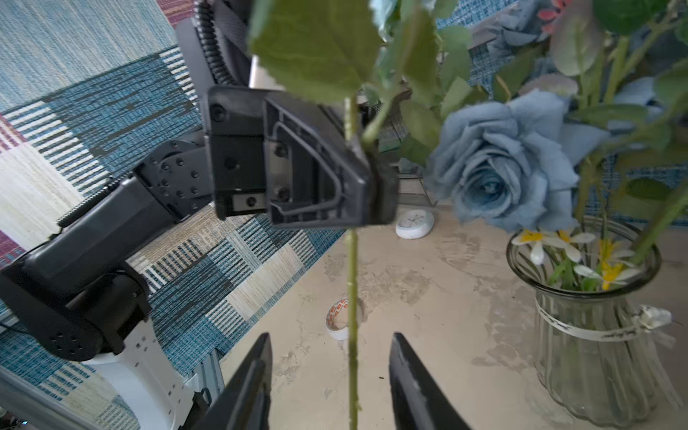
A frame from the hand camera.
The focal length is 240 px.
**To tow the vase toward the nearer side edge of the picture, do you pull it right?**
yes

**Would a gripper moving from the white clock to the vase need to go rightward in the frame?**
yes

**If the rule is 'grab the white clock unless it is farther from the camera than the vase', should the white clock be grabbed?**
no

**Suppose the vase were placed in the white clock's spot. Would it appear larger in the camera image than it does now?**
no

